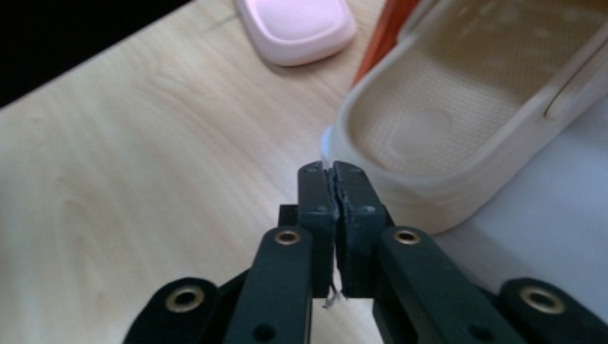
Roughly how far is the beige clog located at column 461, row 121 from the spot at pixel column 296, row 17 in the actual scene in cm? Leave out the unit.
17.1
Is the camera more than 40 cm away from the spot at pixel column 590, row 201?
No
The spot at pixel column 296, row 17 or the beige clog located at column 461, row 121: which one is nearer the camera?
beige clog located at column 461, row 121
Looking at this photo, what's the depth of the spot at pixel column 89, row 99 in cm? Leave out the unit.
30.2
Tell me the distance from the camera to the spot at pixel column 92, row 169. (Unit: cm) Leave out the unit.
25.0
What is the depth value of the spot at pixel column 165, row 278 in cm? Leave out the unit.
18.9
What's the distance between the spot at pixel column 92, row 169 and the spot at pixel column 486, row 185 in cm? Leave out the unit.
27.6
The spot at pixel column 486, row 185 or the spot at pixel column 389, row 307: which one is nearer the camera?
spot at pixel column 389, row 307
